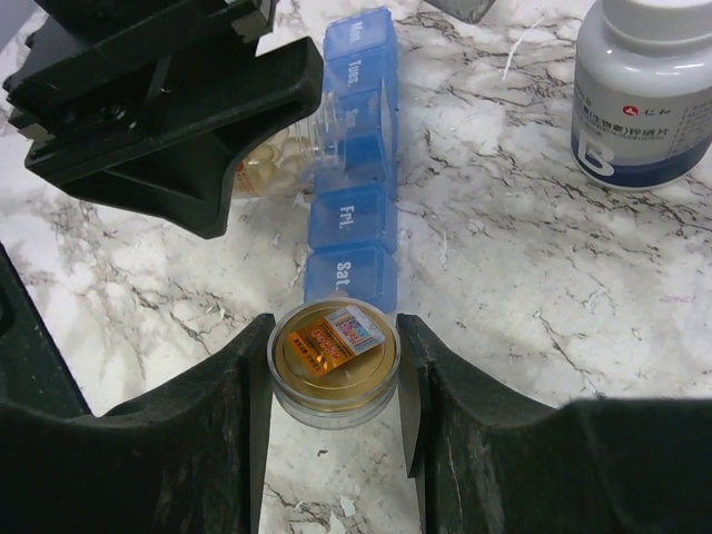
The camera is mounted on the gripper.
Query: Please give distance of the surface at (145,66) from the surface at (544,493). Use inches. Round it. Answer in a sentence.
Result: The estimated distance from the surface at (544,493) to the surface at (145,66) is 6 in.
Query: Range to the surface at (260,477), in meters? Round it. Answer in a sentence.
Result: Looking through the camera, the surface at (260,477) is about 0.12 m away.
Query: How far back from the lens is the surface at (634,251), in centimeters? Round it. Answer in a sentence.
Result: Along the camera's viewing axis, the surface at (634,251) is 17 cm out.
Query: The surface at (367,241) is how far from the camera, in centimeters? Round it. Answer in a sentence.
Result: The distance from the camera to the surface at (367,241) is 19 cm.
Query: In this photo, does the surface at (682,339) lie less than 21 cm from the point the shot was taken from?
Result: Yes
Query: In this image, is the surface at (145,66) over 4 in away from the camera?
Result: Yes
